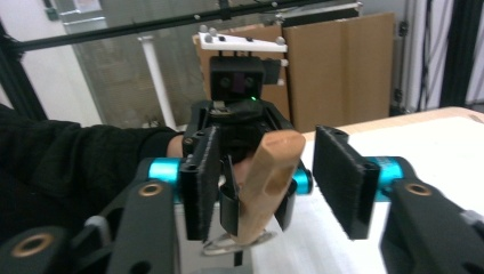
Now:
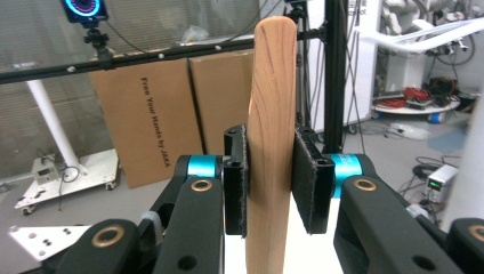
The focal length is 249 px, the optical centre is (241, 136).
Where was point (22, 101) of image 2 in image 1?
[138, 72]
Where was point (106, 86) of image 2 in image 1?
[209, 53]
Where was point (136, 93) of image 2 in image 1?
hidden
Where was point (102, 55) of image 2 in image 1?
[223, 4]
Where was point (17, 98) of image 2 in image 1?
[135, 70]
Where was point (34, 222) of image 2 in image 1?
hidden
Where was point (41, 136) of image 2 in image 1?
[149, 104]
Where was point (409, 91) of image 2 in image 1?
out of view
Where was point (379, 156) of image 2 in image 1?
out of view
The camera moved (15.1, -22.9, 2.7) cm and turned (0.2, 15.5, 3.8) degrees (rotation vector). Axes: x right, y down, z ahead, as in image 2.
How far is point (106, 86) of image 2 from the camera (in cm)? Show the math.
Same point in image 1: (209, 53)
Lens distortion: small
Without the rotation = (209, 53) rotated by (-0.2, -15.5, -3.8) degrees = (130, 52)
Parallax in y = 52 - 86 = -34 px
Pixels from centre = 52 - 136 = -84 px
Depth = (focal length * move down - pixels from centre * move ahead) / parallax = (249 * (-22.9) - (-84) * 2.7) / (-34) = (-5702.1 - (-226.8)) / (-34) = -5475.3 / (-34) = 161.0 cm
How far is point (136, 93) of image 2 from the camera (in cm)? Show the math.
Same point in image 1: hidden, so can't triangulate
Depth ~ 170.0 cm
